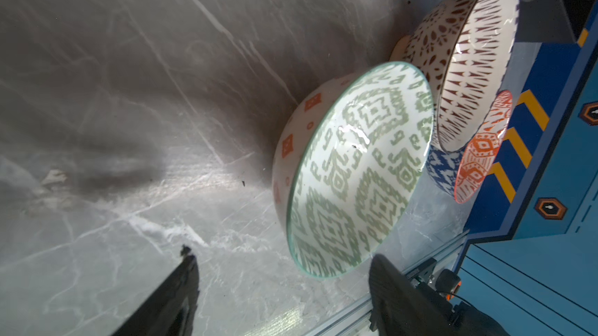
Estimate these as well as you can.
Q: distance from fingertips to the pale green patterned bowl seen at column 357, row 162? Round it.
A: 0.11 metres
